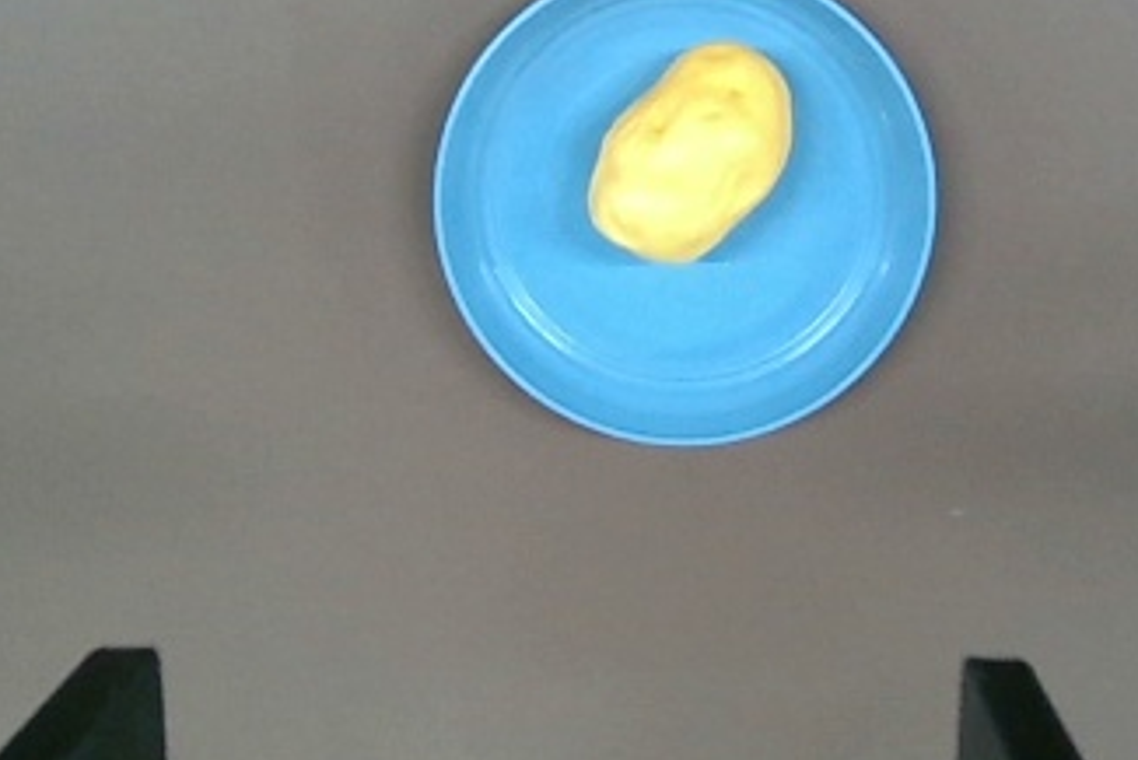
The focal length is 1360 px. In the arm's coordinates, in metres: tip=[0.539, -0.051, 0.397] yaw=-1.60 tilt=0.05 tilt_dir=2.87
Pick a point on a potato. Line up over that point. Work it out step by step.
Potato: pixel (691, 148)
Going straight down, the gripper lands at: (636, 195)
Offset right in the image ≈ 0.020 m
Offset up in the image ≈ 0.018 m
Image right, in the arm's axes = (cos(yaw), sin(yaw)) = (cos(-1.60), sin(-1.60)) = (-0.029, -1.000)
Image up, in the arm's axes = (-sin(yaw), cos(yaw)) = (1.000, -0.029)
Move = offset right × image right + offset up × image up = 0.020 × (-0.029, -1.000) + 0.018 × (1.000, -0.029) = (0.017, -0.021) m
New position = tip + move = (0.539, -0.051) + (0.017, -0.021) = (0.556, -0.072) m
Length of the move = √(0.017² + (-0.021)²) = 0.027 m
Lined up to begin with (within 0.02 m)? 0.027 ≥ 0.02, so no
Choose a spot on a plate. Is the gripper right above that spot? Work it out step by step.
Plate: pixel (533, 313)
Going straight down, the gripper lands at: (636, 195)
Offset right in the image ≈ -0.045 m
Offset up in the image ≈ -0.056 m
Image right, in the arm's axes = (cos(yaw), sin(yaw)) = (cos(-1.60), sin(-1.60)) = (-0.029, -1.000)
Image up, in the arm's axes = (-sin(yaw), cos(yaw)) = (1.000, -0.029)
Move = offset right × image right + offset up × image up = -0.045 × (-0.029, -1.000) + (-0.056) × (1.000, -0.029) = (-0.055, 0.047) m
New position = tip + move = (0.539, -0.051) + (-0.055, 0.047) = (0.484, -0.004) m
Length of the move = √((-0.055)² + 0.047²) = 0.072 m
Lined up (within 0.02 m)? 0.072 ≥ 0.02, so no
